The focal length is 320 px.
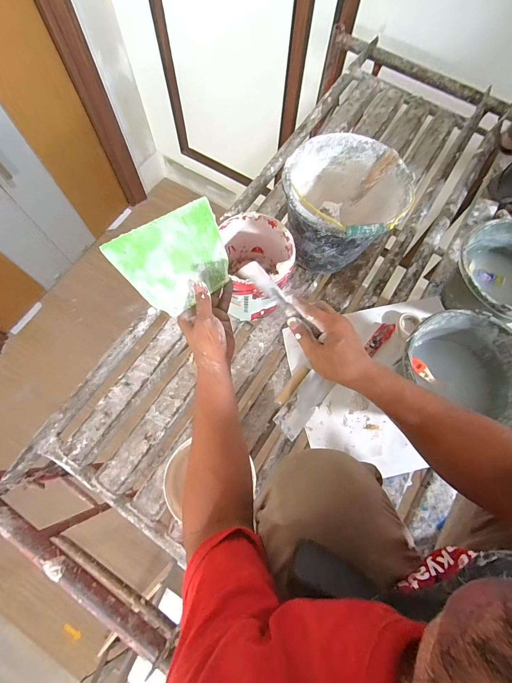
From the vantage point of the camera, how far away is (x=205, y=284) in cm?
46.4

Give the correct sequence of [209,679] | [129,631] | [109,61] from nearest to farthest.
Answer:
[209,679] → [129,631] → [109,61]

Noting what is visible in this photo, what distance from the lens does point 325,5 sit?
1261 mm

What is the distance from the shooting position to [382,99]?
1.017 m

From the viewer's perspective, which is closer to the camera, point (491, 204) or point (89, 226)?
point (491, 204)

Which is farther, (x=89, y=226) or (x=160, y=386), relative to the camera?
(x=89, y=226)

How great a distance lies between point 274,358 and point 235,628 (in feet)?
1.867

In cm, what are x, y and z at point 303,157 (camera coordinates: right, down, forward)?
(10.4, -40.3, 69.1)

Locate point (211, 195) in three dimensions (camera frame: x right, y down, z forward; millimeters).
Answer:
(-363, -1185, 2567)

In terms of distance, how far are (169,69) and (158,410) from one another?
211.6 centimetres

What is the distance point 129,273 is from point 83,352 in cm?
221.4

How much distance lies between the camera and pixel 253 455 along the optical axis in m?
0.692

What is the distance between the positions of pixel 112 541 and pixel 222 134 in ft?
9.083

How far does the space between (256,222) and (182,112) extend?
1919 mm

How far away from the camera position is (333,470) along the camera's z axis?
342mm

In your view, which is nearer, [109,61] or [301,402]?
[301,402]

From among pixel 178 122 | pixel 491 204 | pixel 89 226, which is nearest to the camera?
pixel 491 204

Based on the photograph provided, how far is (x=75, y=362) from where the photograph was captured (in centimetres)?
229.7

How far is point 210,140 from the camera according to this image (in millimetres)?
2191

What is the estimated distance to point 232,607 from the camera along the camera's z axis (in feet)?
0.871

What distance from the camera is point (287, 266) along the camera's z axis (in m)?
0.639

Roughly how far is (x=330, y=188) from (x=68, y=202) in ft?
6.665

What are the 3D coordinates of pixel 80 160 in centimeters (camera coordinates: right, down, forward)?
(-112.2, -116.0, 202.2)
